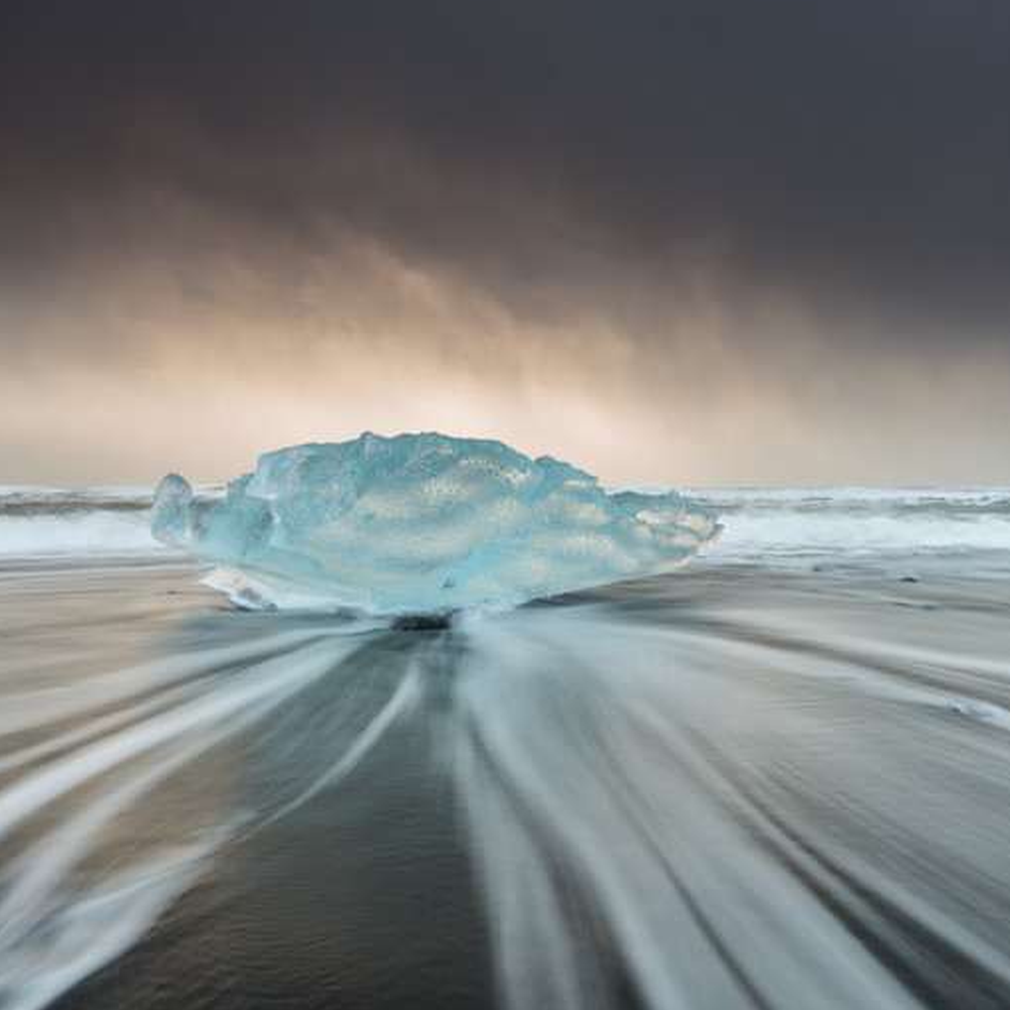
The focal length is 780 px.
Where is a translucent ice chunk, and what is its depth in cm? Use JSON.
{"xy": [425, 526], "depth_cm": 259.9}
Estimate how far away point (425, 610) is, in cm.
282.6
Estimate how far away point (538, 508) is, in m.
2.744
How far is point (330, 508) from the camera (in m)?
2.572
